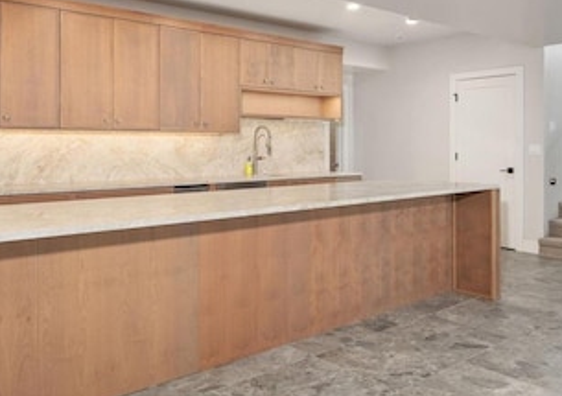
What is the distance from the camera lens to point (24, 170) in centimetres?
463

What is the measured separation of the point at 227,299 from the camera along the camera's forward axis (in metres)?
2.98

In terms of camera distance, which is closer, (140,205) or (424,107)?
(140,205)

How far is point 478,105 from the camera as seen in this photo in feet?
21.5

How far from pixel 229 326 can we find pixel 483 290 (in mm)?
2210

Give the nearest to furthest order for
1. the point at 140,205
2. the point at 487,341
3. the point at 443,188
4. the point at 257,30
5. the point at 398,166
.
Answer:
1. the point at 140,205
2. the point at 487,341
3. the point at 443,188
4. the point at 257,30
5. the point at 398,166

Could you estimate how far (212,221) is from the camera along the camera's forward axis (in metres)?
2.89

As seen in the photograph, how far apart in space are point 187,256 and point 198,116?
2.79 meters

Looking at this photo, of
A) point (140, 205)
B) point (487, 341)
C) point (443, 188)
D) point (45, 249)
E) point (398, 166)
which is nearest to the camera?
point (45, 249)

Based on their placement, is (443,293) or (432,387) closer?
(432,387)

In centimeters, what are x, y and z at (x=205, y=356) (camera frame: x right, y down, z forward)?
(-39, 81, 290)

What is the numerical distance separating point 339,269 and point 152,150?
2.60 metres

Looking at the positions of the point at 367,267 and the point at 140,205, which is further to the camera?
the point at 367,267

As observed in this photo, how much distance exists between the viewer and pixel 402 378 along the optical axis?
2.81 meters

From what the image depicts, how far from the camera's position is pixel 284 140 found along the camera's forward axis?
658 cm

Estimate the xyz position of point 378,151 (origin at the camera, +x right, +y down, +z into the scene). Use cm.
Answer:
(135, -65, 771)

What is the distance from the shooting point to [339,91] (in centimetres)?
655

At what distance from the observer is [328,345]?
128 inches

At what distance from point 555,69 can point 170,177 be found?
14.5 ft

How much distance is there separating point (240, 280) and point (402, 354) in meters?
0.98

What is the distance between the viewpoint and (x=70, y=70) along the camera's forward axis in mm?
4494

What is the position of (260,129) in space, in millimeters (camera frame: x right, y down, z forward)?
(-233, -786, 6320)

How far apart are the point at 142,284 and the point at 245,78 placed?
11.3 feet
